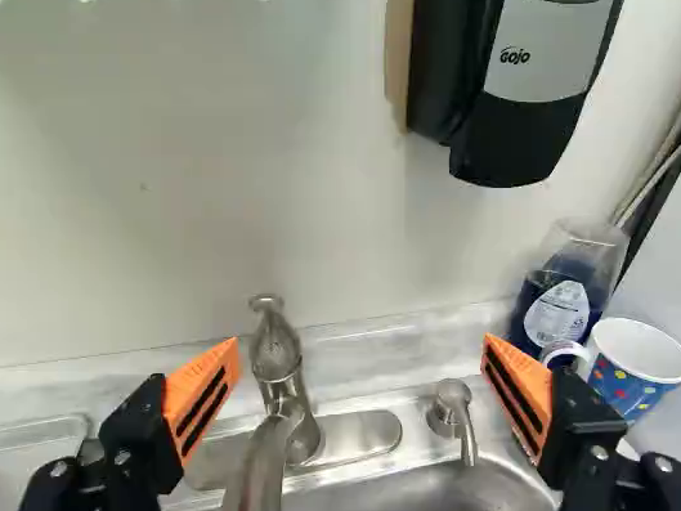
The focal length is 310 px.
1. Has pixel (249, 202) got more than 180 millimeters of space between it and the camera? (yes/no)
Yes.
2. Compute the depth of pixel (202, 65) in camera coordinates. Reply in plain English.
Along the camera's viewing axis, pixel (202, 65) is 249 millimeters out.
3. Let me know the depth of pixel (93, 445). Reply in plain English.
Pixel (93, 445) is at a depth of 385 millimeters.
